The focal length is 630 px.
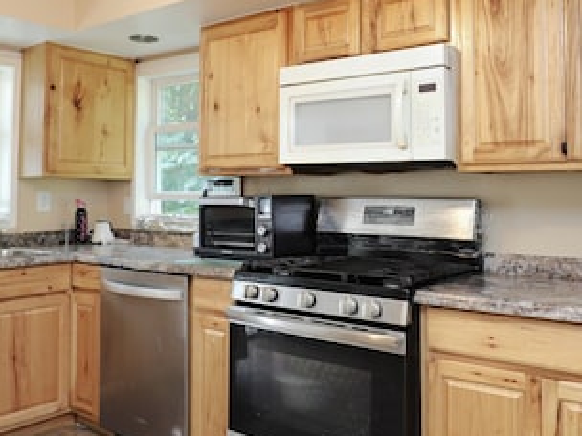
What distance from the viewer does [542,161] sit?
2135 millimetres

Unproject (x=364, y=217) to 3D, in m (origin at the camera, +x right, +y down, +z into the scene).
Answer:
(0.33, -0.01, 2.83)

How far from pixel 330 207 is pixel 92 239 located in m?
1.83

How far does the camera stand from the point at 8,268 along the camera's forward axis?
121 inches

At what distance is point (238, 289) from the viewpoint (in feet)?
8.21

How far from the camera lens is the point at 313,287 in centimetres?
226

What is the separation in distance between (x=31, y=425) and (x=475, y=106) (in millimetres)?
2589

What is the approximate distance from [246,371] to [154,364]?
1.93 ft

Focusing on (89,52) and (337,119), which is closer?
(337,119)

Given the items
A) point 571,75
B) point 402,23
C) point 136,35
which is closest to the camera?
point 571,75

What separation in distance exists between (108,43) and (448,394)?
8.85 feet

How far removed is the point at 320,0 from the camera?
8.85 ft

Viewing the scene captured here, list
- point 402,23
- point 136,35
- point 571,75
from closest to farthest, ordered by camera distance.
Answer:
point 571,75 < point 402,23 < point 136,35

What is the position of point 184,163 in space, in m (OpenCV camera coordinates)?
(-0.65, -0.34, 3.89)

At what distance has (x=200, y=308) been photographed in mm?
2737

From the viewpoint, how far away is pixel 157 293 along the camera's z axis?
9.33 ft

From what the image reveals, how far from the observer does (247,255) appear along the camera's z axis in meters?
2.99

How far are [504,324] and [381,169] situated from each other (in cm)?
97

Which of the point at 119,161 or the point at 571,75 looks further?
the point at 119,161

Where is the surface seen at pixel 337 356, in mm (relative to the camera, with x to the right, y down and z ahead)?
(161, 462, 2207)

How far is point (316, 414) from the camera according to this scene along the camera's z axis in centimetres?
228

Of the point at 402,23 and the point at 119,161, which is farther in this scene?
the point at 119,161

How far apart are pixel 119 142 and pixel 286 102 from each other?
65.1 inches
